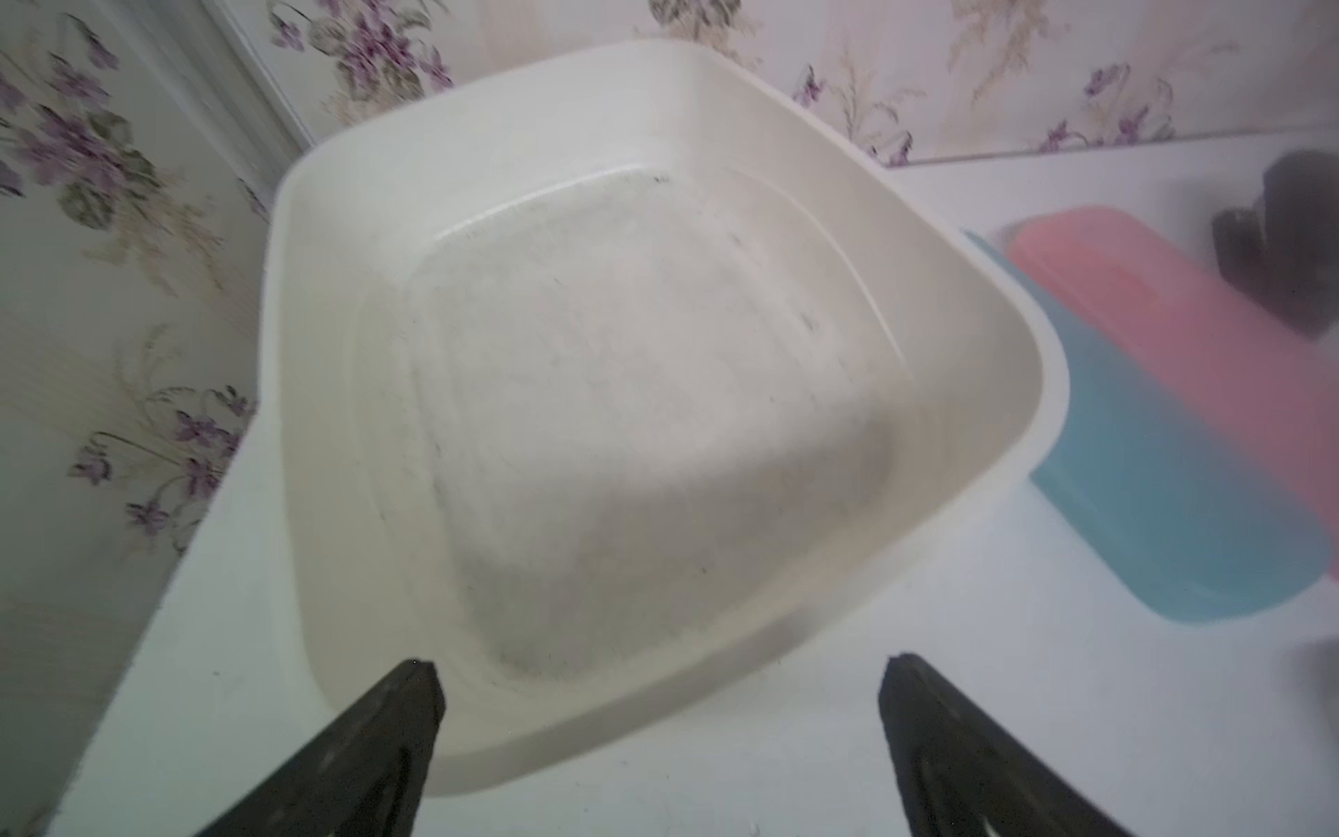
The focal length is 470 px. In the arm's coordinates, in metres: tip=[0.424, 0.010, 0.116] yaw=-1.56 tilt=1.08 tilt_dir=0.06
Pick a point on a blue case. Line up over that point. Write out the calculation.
Blue case: pixel (1201, 533)
Spot straight below the gripper: (687, 719)
Offset right in the picture ≈ 0.213 m
Offset up in the picture ≈ 0.059 m
Picture right, in the arm's axes = (cos(yaw), sin(yaw)) = (cos(-1.56), sin(-1.56)) = (0.011, -1.000)
Picture up, in the arm's axes = (-sin(yaw), cos(yaw)) = (1.000, 0.011)
Move = offset right × picture right + offset up × picture up = 0.213 × (0.011, -1.000) + 0.059 × (1.000, 0.011) = (0.061, -0.212) m
New position = tip + move = (0.424, 0.010) + (0.061, -0.212) = (0.485, -0.202) m
Distance to move = √(0.061² + (-0.212)²) = 0.221 m
Lined up to begin with (within 0.02 m)? 0.221 ≥ 0.02, so no
